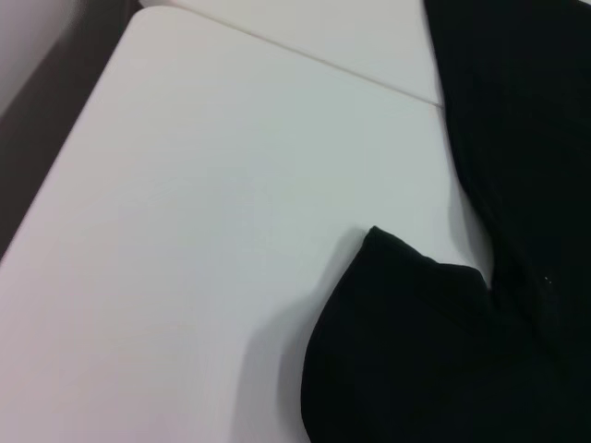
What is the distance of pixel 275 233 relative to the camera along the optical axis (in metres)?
0.28

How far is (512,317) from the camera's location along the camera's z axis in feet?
1.00

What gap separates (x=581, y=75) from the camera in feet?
1.65

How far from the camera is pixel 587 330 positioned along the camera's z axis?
1.039 ft

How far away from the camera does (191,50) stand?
0.34 metres

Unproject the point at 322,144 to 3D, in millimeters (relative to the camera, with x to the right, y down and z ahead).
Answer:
(20, -48, 334)

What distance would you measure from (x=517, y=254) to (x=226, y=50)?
0.708 feet

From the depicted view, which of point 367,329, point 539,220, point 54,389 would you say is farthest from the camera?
point 539,220

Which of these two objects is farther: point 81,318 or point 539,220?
point 539,220

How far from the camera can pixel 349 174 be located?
1.071 feet

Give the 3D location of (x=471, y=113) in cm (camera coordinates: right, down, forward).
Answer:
(13.0, -7.9, 40.4)

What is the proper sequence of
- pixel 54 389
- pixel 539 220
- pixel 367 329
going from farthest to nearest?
1. pixel 539 220
2. pixel 367 329
3. pixel 54 389

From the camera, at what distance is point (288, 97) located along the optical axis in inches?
13.76

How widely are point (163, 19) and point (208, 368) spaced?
8.92 inches

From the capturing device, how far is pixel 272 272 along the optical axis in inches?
10.54

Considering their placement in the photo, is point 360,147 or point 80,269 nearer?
point 80,269

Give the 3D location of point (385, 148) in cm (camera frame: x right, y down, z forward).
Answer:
(6.0, -4.8, 35.3)

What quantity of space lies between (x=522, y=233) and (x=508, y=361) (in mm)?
93

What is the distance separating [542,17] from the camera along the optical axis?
551 mm

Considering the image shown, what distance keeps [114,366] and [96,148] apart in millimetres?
112

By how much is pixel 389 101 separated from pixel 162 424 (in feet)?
0.85

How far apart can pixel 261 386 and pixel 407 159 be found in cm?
18.2

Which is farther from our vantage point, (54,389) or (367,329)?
(367,329)
